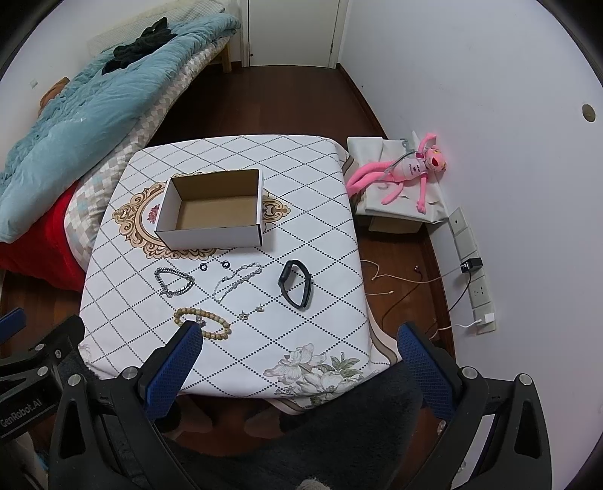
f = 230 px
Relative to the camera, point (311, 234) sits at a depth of 415 mm.
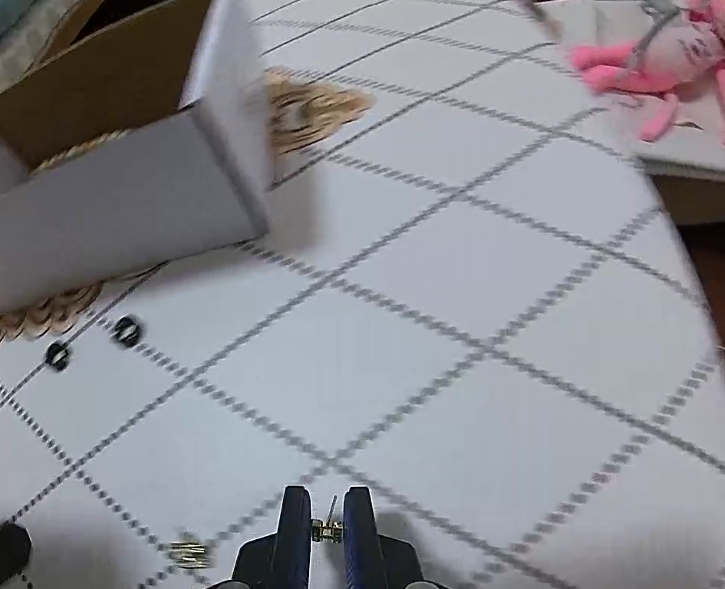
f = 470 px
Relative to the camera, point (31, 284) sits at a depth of 183 mm.
